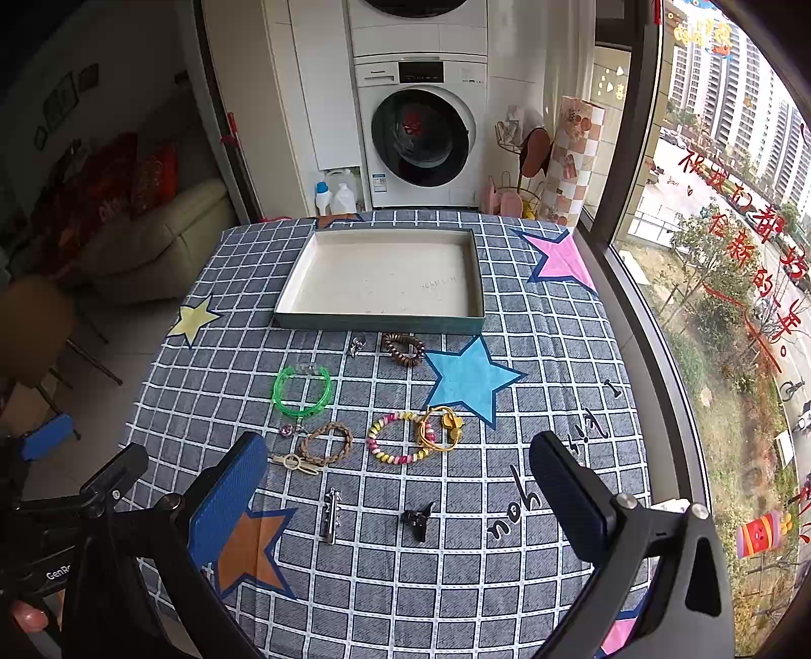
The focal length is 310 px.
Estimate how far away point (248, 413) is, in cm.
36.8
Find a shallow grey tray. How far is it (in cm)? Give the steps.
Pixel: (364, 278)
Edge pixels: (289, 276), (480, 282)
Size in the image = sqrt((480 - 289)**2 + (282 - 276)**2) = 191 px
Real size ~ 30.7 cm
Depth = focal length * real size / size in the image = 310 * 30.7 / 191 = 49.8 cm
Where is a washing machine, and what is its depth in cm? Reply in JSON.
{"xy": [424, 106], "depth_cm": 102.5}
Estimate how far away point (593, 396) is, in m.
0.346
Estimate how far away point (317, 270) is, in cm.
51.9
